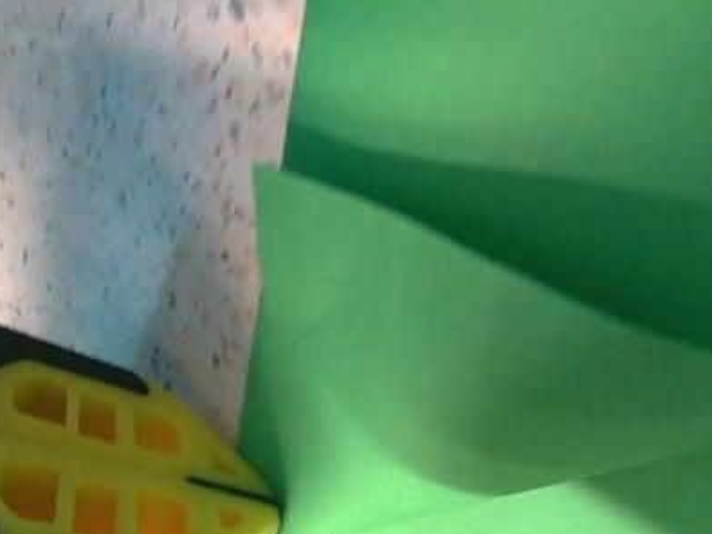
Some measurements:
i need the depth for the surface at column 404, row 208
A: 6 centimeters
B: 11 centimeters
C: 2 centimeters
D: 3 centimeters
Answer: B
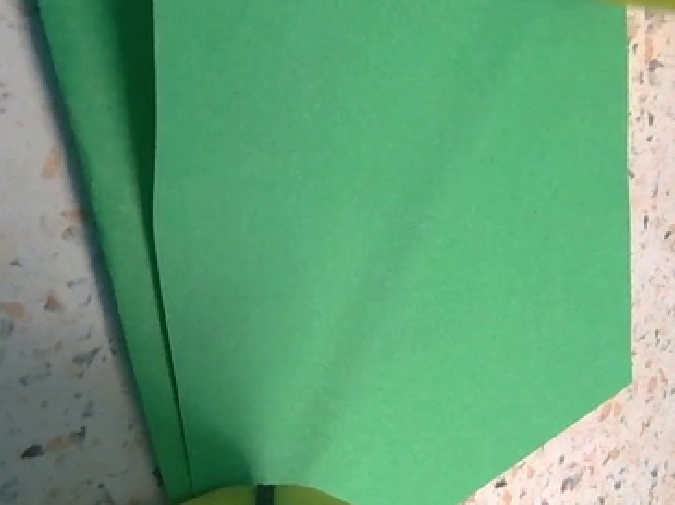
i need the depth for the surface at column 147, row 246
A: 2 centimeters
B: 8 centimeters
C: 15 centimeters
D: 4 centimeters
Answer: B
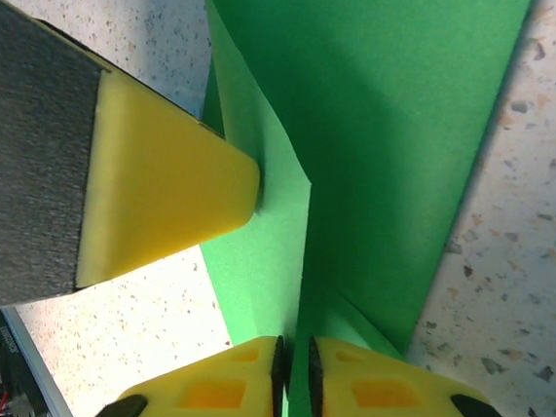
i need the depth for the surface at column 466, row 381
A: 16 centimeters
B: 4 centimeters
C: 32 centimeters
D: 8 centimeters
Answer: D
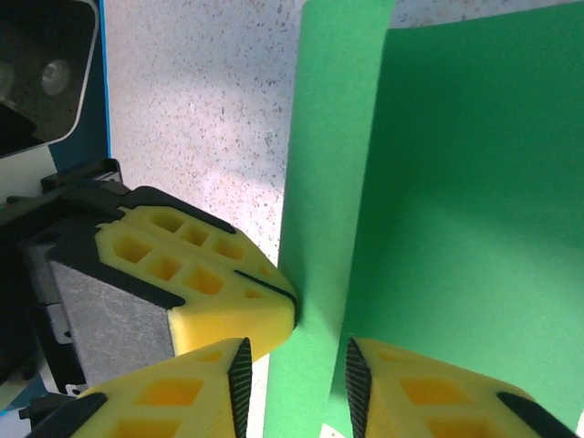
i need the depth for the surface at column 464, row 102
A: 12 centimeters
B: 6 centimeters
C: 9 centimeters
Answer: A
